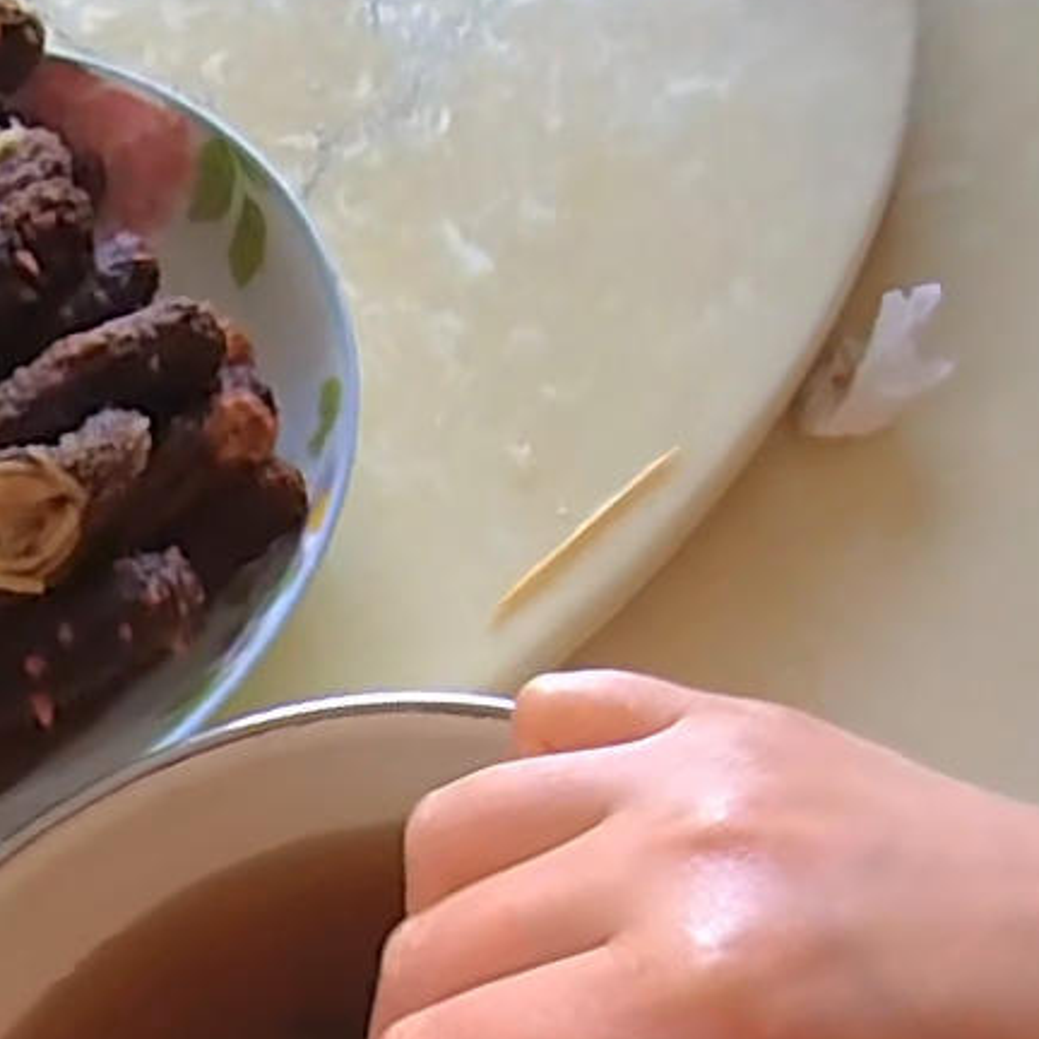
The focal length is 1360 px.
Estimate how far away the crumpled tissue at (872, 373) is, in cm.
35.6
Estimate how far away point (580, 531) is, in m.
0.31
